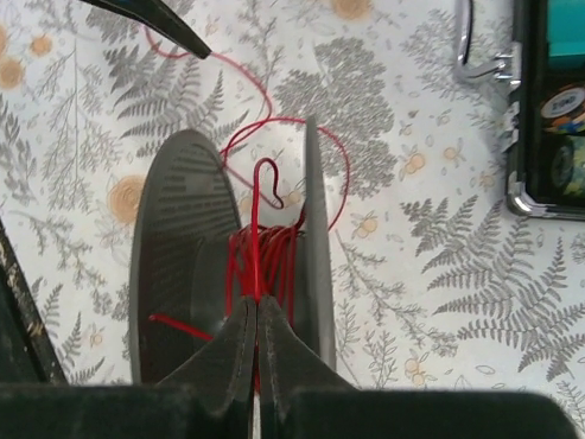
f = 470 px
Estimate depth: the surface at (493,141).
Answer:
35.5 cm
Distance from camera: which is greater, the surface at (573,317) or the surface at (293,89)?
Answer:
the surface at (293,89)
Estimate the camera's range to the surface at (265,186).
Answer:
36.8 cm
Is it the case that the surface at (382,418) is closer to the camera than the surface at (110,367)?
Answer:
yep
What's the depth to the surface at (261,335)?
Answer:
10.6 cm
